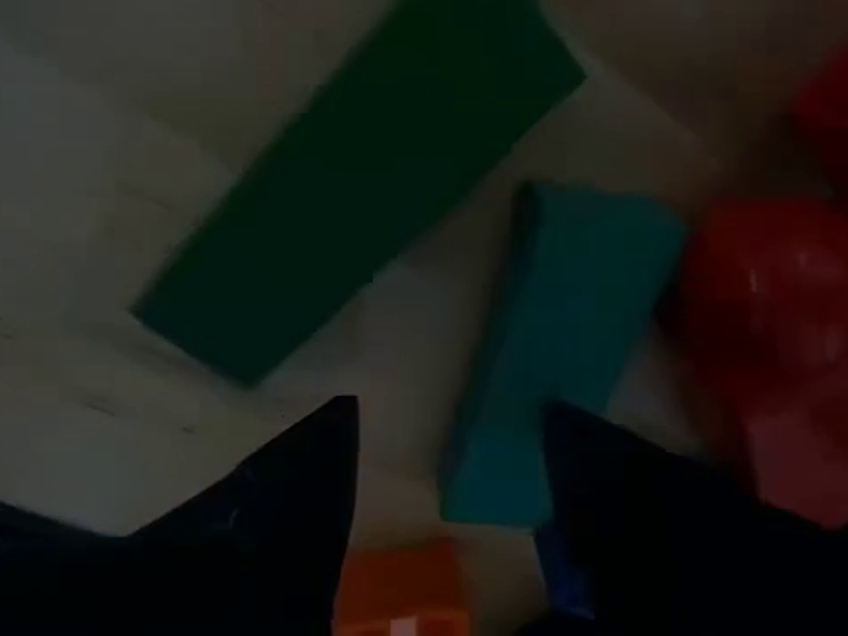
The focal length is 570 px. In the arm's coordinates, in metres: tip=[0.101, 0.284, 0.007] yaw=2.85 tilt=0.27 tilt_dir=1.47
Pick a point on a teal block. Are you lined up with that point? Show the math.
Teal block: at (557, 361)
Going straight down, the gripper lands at: (451, 382)
Error right in the image: about 0.018 m
Error up in the image: about 0.011 m
Image right, in the arm's axes = (cos(yaw), sin(yaw)) = (cos(2.85), sin(2.85)) = (-0.958, 0.287)
Image up, in the arm's axes = (-sin(yaw), cos(yaw)) = (-0.287, -0.958)
Move = error right * image right + error up * image up = 0.018 * (-0.958, 0.287) + 0.011 * (-0.287, -0.958) = (-0.020, -0.005) m
New position = tip + move = (0.101, 0.284) + (-0.020, -0.005) = (0.081, 0.279) m
Length of the move = sqrt((-0.020)^2 + (-0.005)^2) = 0.021 m
Lined up (within 0.02 m)? 0.021 >= 0.02, so no
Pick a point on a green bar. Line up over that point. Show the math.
Green bar: at (364, 184)
Going straight down, the gripper lands at: (451, 382)
Error right in the image: about -0.016 m
Error up in the image: about 0.044 m
Image right, in the arm's axes = (cos(yaw), sin(yaw)) = (cos(2.85), sin(2.85)) = (-0.958, 0.287)
Image up, in the arm's axes = (-sin(yaw), cos(yaw)) = (-0.287, -0.958)
Move = error right * image right + error up * image up = -0.016 * (-0.958, 0.287) + 0.044 * (-0.287, -0.958) = (0.003, -0.047) m
New position = tip + move = (0.101, 0.284) + (0.003, -0.047) = (0.104, 0.237) m
Length of the move = sqrt(0.003^2 + (-0.047)^2) = 0.047 m
Lined up to begin with (within 0.02 m)? 0.047 >= 0.02, so no
